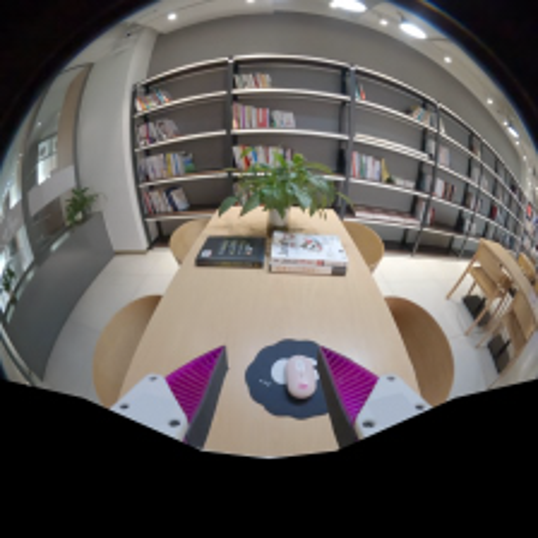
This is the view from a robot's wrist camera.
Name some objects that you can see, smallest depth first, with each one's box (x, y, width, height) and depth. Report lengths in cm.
1. pink computer mouse: [286, 355, 31, 44]; 36.6 cm
2. black mouse pad: [245, 339, 82, 79]; 40.1 cm
3. wooden chair: [384, 298, 70, 108]; 52.5 cm
4. wooden chair: [94, 295, 67, 113]; 54.0 cm
5. wooden desk: [122, 209, 296, 247]; 57.1 cm
6. white book: [271, 231, 77, 36]; 74.7 cm
7. black book: [195, 235, 72, 34]; 76.7 cm
8. wooden chair: [343, 221, 41, 50]; 103.3 cm
9. wooden chair: [171, 219, 38, 45]; 106.0 cm
10. white book: [281, 113, 14, 17]; 163.8 cm
11. white book: [171, 187, 19, 24]; 210.4 cm

